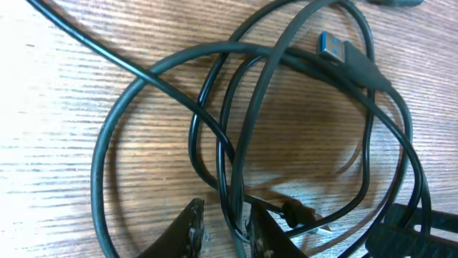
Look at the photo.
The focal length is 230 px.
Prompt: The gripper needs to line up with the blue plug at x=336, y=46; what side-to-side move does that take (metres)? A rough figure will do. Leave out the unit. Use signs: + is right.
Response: 0.05

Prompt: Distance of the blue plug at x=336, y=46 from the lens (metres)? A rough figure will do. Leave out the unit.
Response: 0.11

